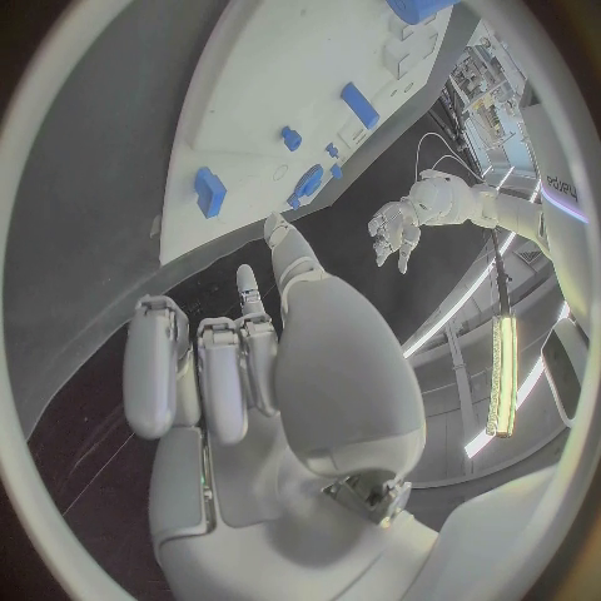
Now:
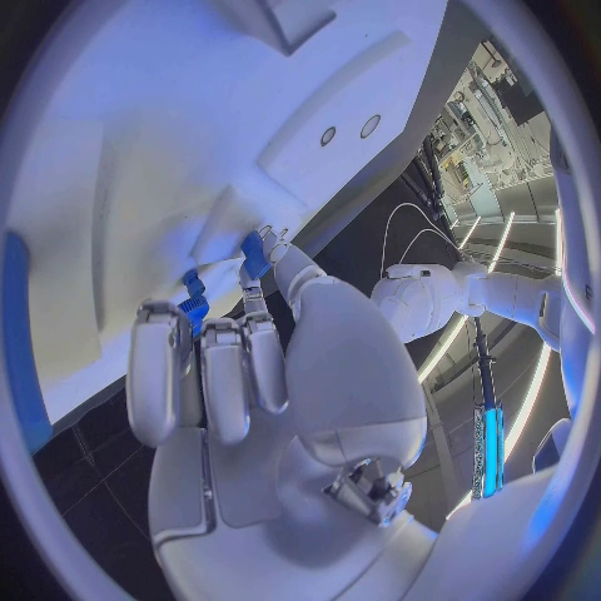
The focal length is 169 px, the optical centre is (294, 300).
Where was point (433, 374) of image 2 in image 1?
[459, 319]
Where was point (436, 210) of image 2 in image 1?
[459, 143]
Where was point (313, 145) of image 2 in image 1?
[387, 95]
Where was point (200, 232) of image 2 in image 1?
[345, 121]
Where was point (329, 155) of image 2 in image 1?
[391, 99]
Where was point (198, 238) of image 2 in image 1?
[343, 124]
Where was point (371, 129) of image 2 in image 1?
[409, 87]
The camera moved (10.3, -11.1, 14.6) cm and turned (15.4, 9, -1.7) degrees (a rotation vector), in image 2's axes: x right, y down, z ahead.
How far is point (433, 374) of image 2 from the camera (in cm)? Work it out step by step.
In image 1: (459, 319)
Lens distortion: too large to triangulate
Depth ≈ 253.7 cm
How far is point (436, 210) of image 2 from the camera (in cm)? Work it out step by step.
In image 1: (459, 143)
Lens distortion: too large to triangulate
Depth ≈ 49.5 cm
